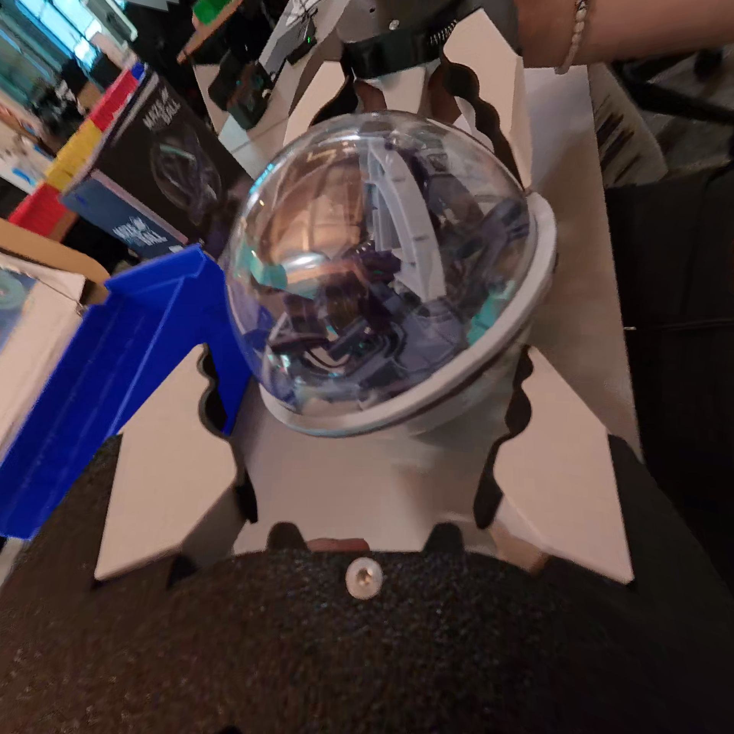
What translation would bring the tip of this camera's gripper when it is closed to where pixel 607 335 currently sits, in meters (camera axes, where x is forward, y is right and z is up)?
(0.026, 0.140, 0.004)

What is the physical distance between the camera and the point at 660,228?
0.25 metres

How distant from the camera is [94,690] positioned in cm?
4.0

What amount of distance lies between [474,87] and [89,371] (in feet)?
1.51

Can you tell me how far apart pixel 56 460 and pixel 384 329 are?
1.419 feet

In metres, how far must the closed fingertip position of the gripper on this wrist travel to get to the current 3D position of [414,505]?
0.12

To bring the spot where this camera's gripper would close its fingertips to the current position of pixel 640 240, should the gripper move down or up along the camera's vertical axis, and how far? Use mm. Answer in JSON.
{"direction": "up", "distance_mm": 91}

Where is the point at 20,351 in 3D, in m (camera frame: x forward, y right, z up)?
(0.340, -0.382, 0.017)

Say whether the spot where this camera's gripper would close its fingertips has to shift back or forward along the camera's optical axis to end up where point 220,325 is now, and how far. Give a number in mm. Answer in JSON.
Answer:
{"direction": "forward", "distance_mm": 141}

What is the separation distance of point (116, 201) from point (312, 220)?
0.44 m

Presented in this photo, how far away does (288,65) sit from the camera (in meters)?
0.74

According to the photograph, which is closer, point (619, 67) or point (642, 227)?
point (642, 227)

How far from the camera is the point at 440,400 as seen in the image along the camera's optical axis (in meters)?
0.11

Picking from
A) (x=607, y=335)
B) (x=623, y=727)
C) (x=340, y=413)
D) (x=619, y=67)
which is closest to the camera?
(x=623, y=727)

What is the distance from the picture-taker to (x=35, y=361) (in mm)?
342

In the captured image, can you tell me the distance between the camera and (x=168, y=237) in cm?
44.1

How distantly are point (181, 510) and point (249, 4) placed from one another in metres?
3.67

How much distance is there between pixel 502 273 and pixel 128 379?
1.495ft

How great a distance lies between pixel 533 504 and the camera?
0.214ft

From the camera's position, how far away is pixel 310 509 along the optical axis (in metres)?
0.23

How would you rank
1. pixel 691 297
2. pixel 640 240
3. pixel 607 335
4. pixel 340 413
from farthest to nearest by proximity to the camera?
1. pixel 640 240
2. pixel 691 297
3. pixel 607 335
4. pixel 340 413

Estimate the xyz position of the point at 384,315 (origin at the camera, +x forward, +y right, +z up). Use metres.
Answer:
(0.106, 0.006, 0.018)

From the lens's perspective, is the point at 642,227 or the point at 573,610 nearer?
the point at 573,610

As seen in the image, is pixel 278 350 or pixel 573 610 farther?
pixel 278 350

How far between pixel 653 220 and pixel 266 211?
31.8cm

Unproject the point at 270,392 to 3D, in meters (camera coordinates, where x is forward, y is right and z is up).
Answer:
(0.132, -0.041, -0.011)

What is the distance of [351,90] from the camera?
183 mm
